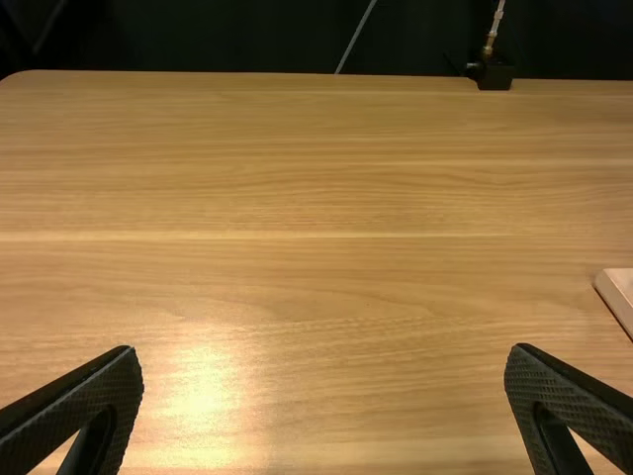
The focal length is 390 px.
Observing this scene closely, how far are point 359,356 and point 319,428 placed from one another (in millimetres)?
49

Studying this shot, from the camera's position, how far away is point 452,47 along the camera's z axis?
2.010 feet

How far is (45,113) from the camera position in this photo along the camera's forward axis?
45.6 cm

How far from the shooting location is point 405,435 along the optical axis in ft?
0.66

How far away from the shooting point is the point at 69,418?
62 mm

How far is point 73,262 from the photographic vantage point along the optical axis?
0.28 m

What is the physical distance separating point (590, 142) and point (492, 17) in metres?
0.28

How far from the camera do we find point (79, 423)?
6.2cm

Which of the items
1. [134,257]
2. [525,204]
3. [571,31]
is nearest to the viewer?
[134,257]

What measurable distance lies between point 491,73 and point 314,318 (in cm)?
46.5

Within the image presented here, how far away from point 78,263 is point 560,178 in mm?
439

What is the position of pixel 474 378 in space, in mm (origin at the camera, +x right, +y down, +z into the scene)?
(90, 84, 225)

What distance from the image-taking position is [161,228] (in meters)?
0.31

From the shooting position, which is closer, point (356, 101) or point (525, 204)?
point (525, 204)

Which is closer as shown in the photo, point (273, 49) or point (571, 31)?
point (273, 49)

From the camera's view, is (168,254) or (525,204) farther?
(525,204)

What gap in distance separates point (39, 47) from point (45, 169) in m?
0.32

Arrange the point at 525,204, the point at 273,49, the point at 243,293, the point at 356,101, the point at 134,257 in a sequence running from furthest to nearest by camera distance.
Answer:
the point at 273,49 > the point at 356,101 > the point at 525,204 > the point at 134,257 > the point at 243,293

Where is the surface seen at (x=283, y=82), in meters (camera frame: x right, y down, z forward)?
(-0.051, -0.215, 0.542)

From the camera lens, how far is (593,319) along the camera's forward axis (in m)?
0.26

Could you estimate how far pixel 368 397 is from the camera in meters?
0.21

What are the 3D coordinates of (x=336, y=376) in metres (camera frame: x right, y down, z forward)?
(0.010, 0.082, 0.224)

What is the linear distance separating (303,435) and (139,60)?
1.963ft
